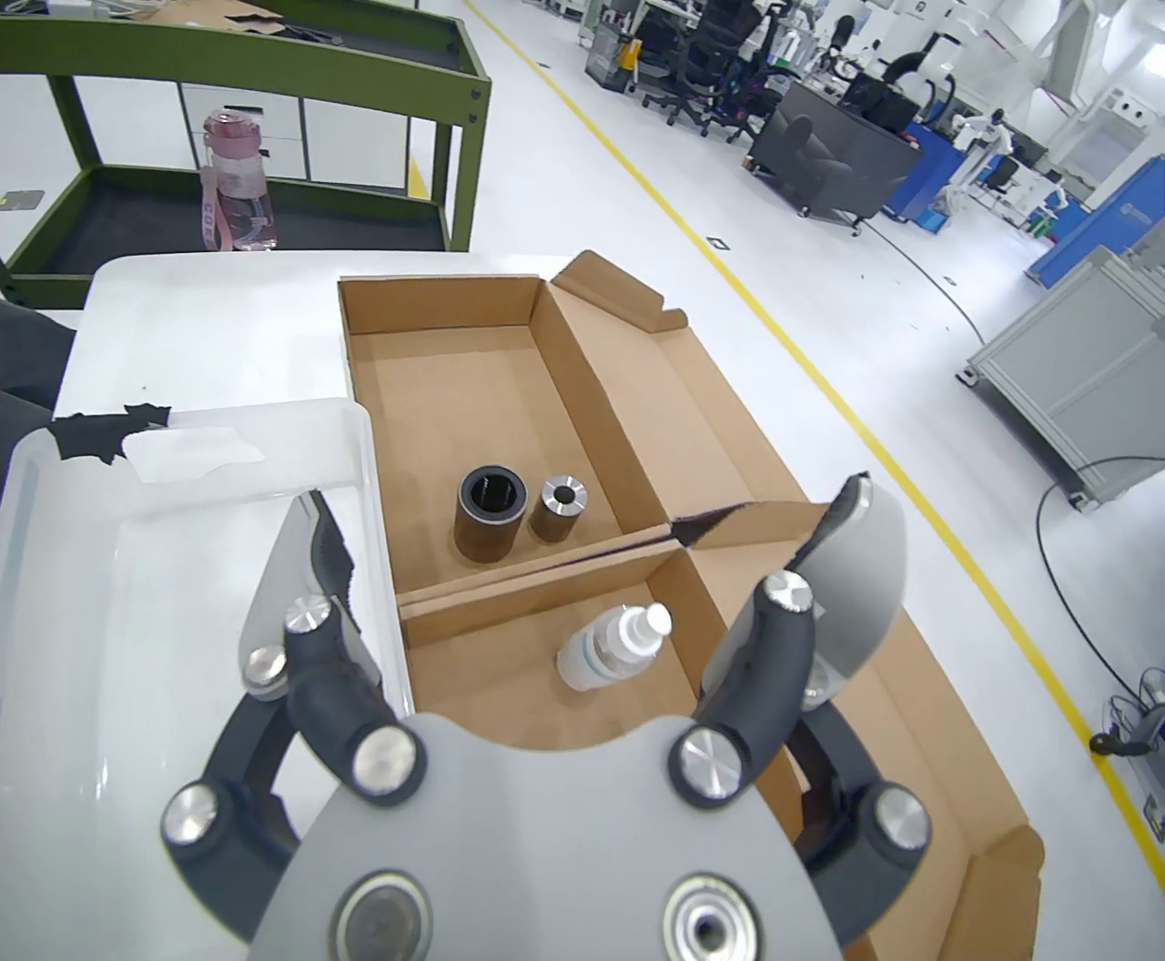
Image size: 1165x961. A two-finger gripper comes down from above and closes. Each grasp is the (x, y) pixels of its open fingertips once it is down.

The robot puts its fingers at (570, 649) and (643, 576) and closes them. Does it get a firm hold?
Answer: No

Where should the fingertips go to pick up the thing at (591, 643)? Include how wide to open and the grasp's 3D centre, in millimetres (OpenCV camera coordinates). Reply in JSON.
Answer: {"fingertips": [[613, 695], [678, 610]], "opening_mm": 64, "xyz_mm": [45, 105, 242]}

